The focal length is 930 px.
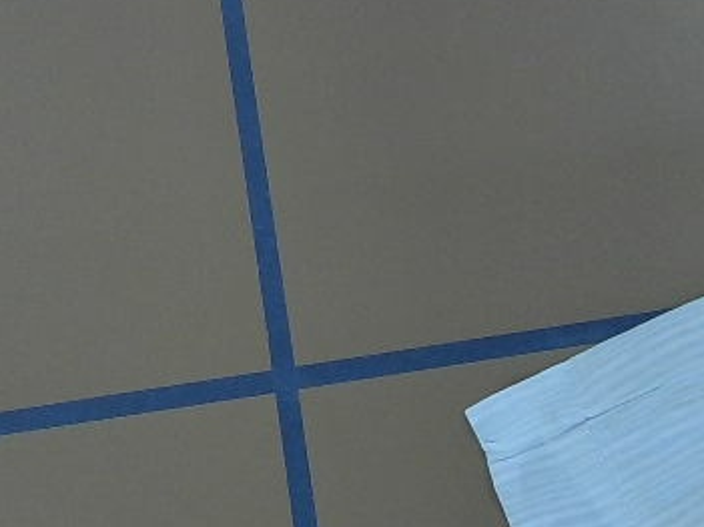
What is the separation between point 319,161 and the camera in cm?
41.5

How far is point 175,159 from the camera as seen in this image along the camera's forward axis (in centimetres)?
41.6

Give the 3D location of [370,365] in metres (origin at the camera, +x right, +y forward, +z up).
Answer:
(0.008, 0.398, -0.044)

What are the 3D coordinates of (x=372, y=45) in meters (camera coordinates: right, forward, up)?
(0.009, 0.426, 0.099)

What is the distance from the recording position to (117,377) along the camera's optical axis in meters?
0.40

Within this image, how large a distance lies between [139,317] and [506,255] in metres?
0.16

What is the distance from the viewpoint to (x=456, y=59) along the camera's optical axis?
0.42 m

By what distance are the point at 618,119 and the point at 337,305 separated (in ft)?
0.50

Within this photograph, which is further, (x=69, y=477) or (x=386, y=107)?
(x=386, y=107)

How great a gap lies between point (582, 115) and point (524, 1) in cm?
6.0

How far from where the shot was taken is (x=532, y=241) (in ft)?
1.34

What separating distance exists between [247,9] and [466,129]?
114mm

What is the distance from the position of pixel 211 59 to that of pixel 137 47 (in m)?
0.03

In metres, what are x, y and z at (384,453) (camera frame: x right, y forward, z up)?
(0.013, 0.391, -0.080)

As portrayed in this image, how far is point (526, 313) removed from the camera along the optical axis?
1.321 feet

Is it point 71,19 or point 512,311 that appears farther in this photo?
point 71,19

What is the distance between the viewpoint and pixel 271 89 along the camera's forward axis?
422 mm

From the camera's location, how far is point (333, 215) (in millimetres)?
411

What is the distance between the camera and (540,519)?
0.38m

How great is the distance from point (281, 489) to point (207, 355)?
0.213 feet
